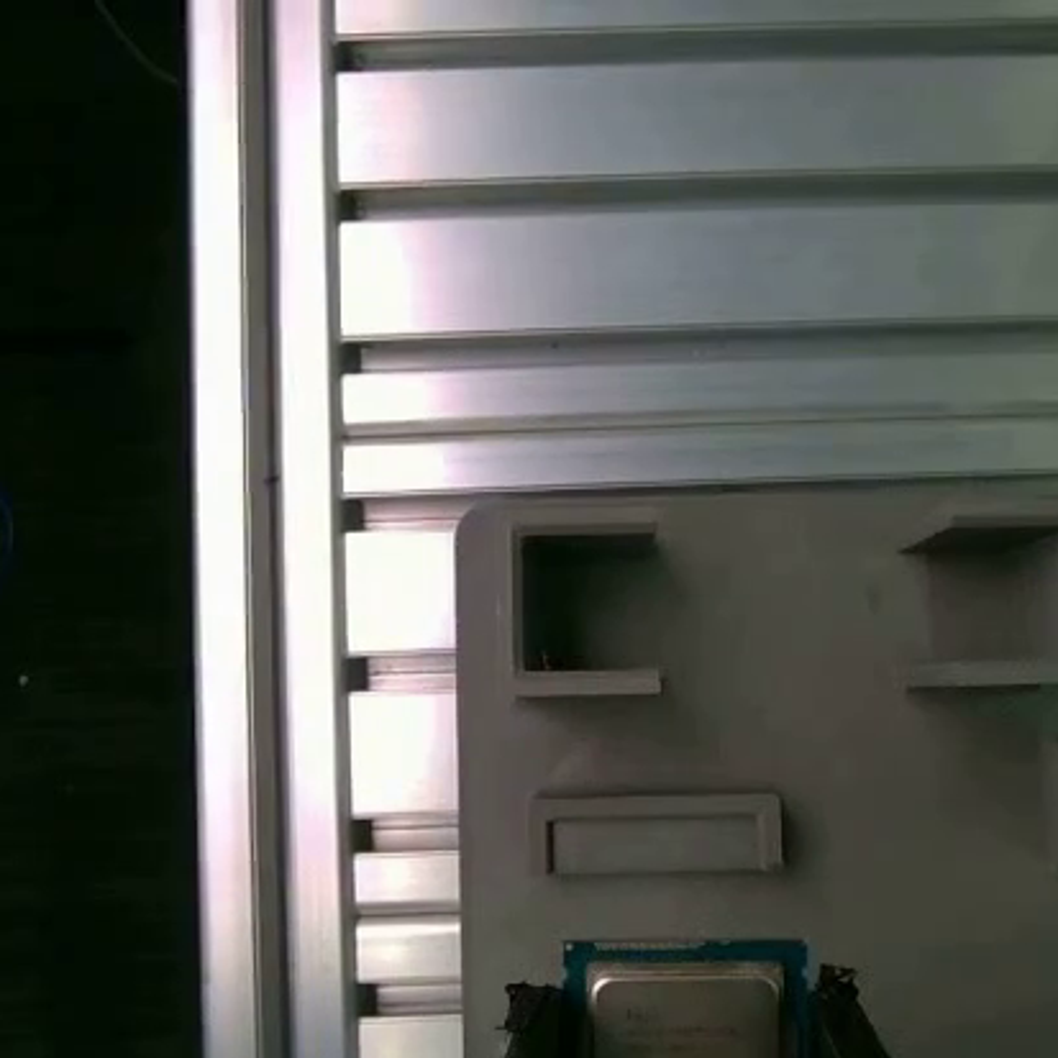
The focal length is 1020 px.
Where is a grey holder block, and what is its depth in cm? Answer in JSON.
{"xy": [1013, 575], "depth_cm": 24.3}
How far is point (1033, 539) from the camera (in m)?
0.229
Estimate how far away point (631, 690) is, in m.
0.207
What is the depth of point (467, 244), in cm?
25.8
